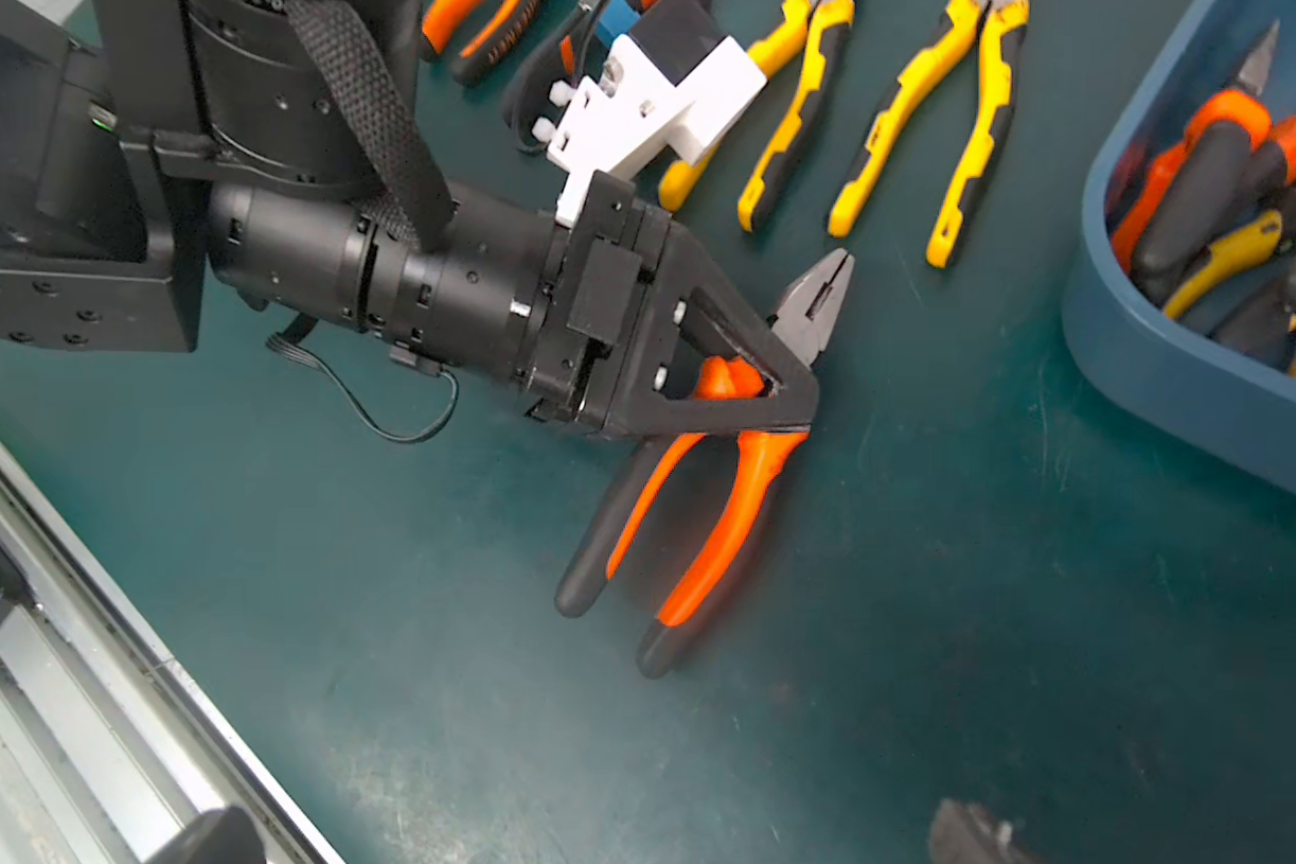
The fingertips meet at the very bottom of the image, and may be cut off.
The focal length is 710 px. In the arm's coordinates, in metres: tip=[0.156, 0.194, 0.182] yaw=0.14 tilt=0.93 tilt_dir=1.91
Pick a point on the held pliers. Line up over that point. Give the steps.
Held pliers: pixel (751, 508)
Spot straight below the gripper: (703, 834)
Offset right in the picture ≈ 0.026 m
Offset up in the picture ≈ 0.101 m
Picture right, in the arm's axes = (cos(yaw), sin(yaw)) = (cos(0.14), sin(0.14)) = (0.990, 0.140)
Picture up, in the arm's axes = (-sin(yaw), cos(yaw)) = (-0.140, 0.990)
Move = offset right × picture right + offset up × picture up = 0.026 × (0.990, 0.140) + 0.101 × (-0.140, 0.990) = (0.012, 0.104) m
Goal = tip + move = (0.156, 0.194) + (0.012, 0.104) = (0.168, 0.298) m
Length of the move = √(0.012² + 0.104²) = 0.105 m
Lined up before the move (within 0.02 m)? 0.105 ≥ 0.02, so no
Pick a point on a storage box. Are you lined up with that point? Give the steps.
Storage box: pixel (1256, 427)
Spot straight below the gripper: (703, 834)
Offset right in the picture ≈ 0.171 m
Offset up in the picture ≈ 0.102 m
Picture right, in the arm's axes = (cos(yaw), sin(yaw)) = (cos(0.14), sin(0.14)) = (0.990, 0.140)
Picture up, in the arm's axes = (-sin(yaw), cos(yaw)) = (-0.140, 0.990)
Move = offset right × picture right + offset up × picture up = 0.171 × (0.990, 0.140) + 0.102 × (-0.140, 0.990) = (0.155, 0.125) m
Goal = tip + move = (0.156, 0.194) + (0.155, 0.125) = (0.311, 0.319) m
Length of the move = √(0.155² + 0.125²) = 0.199 m
Lined up (within 0.02 m)? 0.199 ≥ 0.02, so no
